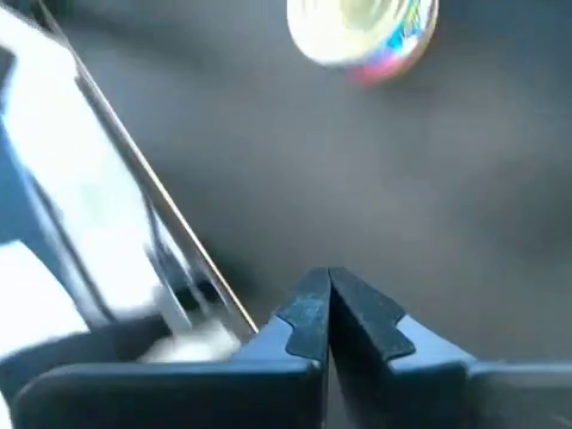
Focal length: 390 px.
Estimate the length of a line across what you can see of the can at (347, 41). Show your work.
Real size ≈ 8.5 cm
Edge pixels: (294, 41), (428, 41)
Apparent size = 428 - 294 = 134 px
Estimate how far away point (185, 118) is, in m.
0.374
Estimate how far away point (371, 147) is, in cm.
27.7
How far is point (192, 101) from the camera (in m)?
0.367
